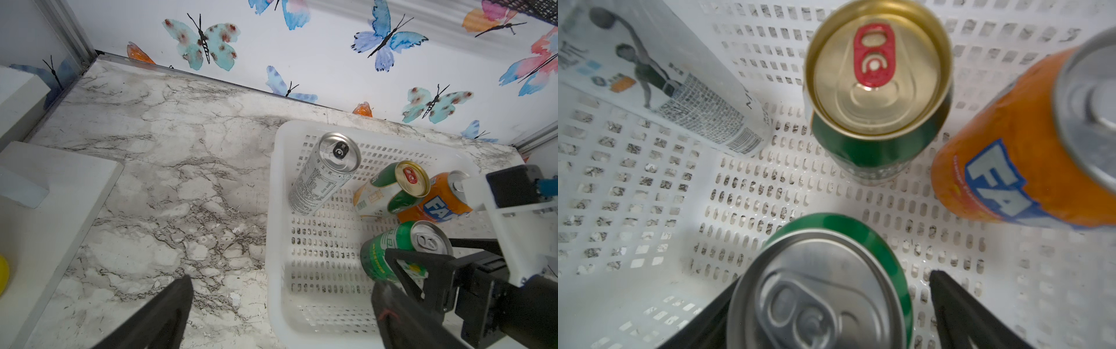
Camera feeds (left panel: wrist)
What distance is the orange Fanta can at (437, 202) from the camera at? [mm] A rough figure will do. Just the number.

287

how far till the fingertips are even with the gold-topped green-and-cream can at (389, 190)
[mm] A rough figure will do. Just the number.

178

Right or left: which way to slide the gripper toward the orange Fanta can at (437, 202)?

right

